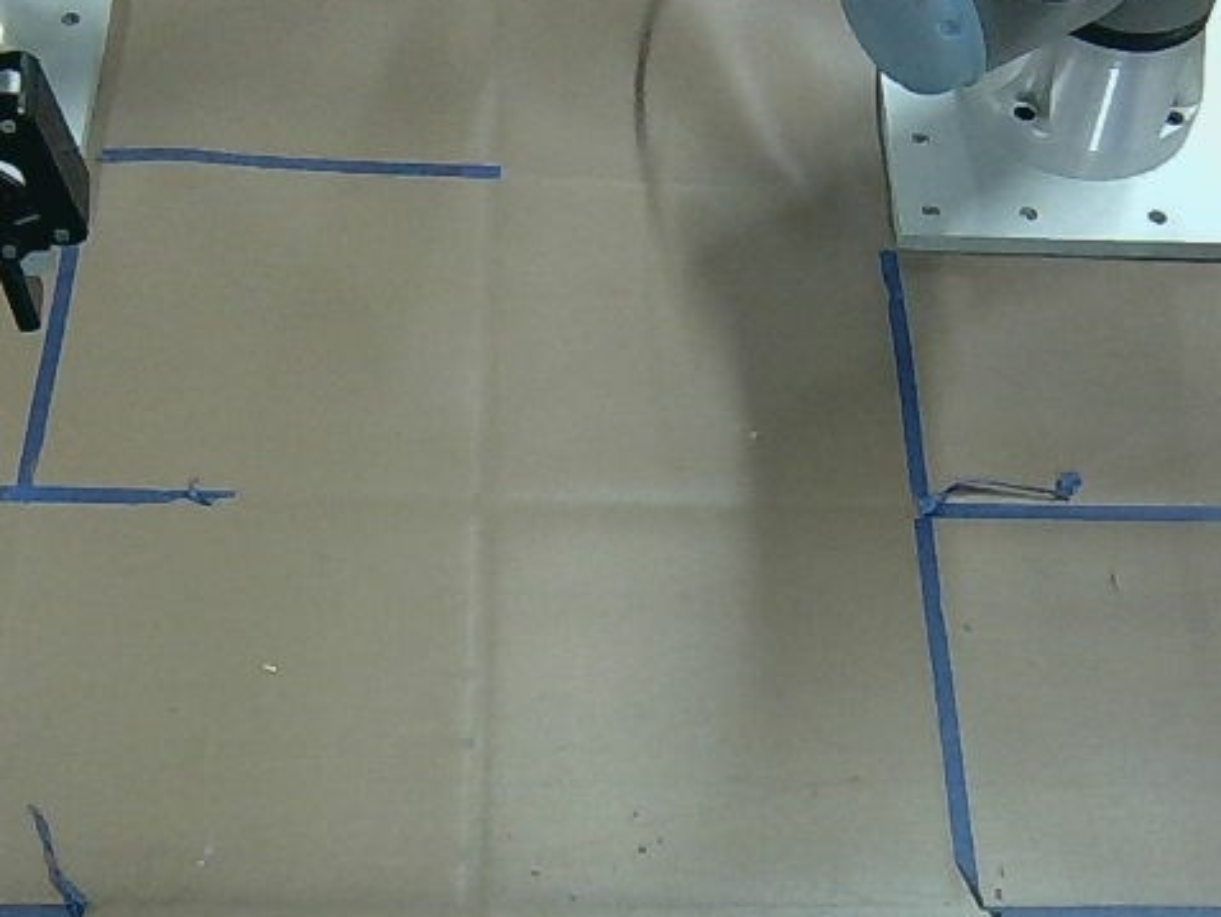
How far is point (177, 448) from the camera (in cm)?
98.4
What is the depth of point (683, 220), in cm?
108.4
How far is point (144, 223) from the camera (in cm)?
105.6
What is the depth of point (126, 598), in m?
0.933
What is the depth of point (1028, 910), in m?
0.870
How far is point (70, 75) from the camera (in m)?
1.097
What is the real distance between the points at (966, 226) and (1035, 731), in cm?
34.1
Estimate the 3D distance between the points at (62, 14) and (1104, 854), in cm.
81.8
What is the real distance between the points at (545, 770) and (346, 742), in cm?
10.1
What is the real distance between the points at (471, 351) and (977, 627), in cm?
32.9
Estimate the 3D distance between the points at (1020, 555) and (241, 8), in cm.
61.9
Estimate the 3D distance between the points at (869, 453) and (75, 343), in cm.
45.7
